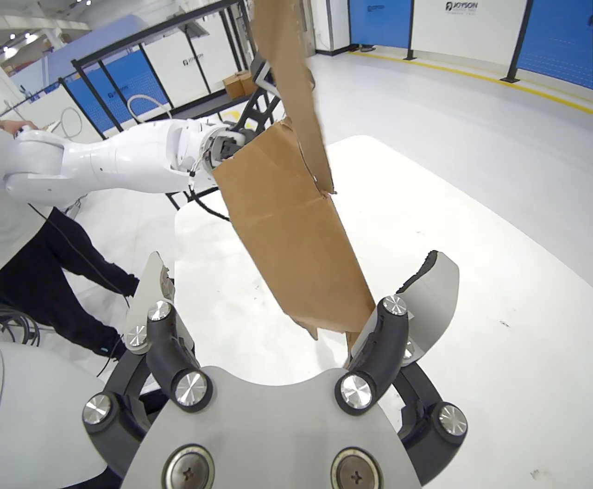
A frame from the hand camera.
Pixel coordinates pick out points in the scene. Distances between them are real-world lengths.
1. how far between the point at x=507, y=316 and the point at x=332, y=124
214.7 cm
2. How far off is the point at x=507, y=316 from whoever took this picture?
26.4 cm
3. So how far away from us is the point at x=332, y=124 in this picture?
205.9 cm
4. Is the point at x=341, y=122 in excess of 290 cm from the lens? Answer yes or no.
no
